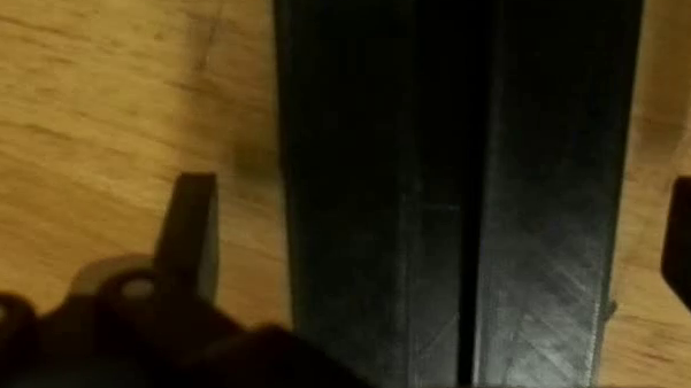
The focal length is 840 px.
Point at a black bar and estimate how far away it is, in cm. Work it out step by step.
Position in the image: (450, 94)
Endpoints: (276, 70), (638, 58)
Span in pixels = √((638 − 276)² + (70 − 58)²) = 362 px
Actual span ≈ 6.4 cm
Distance = focal length × actual span ÷ span in pixels = 840 × 6.4 ÷ 362 = 14.9 cm
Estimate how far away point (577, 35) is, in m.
0.146
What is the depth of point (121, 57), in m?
0.176
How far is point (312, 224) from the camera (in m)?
0.168
